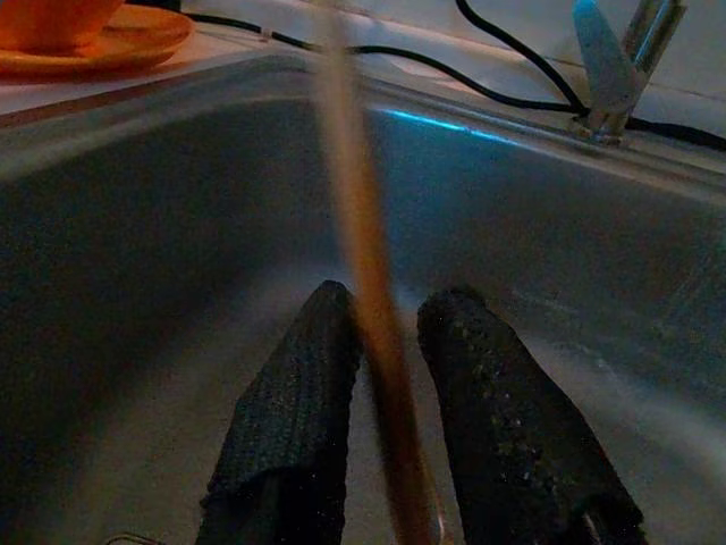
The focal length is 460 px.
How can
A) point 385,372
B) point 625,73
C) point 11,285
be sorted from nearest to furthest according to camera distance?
point 385,372
point 11,285
point 625,73

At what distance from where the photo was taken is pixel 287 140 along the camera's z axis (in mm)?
306

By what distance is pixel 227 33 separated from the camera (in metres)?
0.396

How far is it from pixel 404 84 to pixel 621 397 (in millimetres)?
295

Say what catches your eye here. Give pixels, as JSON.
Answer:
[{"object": "thin wooden stick", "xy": [357, 261]}]

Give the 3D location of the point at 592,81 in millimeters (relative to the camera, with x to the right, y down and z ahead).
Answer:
(149, -119, 288)

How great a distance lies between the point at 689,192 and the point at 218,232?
0.298 m

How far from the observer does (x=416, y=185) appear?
0.332 m

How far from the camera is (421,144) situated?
1.047 feet

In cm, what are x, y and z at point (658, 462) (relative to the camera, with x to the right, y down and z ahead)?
(21.3, 13.9, 32.0)

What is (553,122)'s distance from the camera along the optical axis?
0.332 meters

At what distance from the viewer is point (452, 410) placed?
0.249ft

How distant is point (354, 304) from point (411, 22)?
0.349 m

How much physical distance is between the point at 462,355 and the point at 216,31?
1.358ft

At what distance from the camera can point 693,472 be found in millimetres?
315

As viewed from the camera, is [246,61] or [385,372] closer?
[385,372]

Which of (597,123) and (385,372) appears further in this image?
(597,123)

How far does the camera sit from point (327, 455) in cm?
6.2
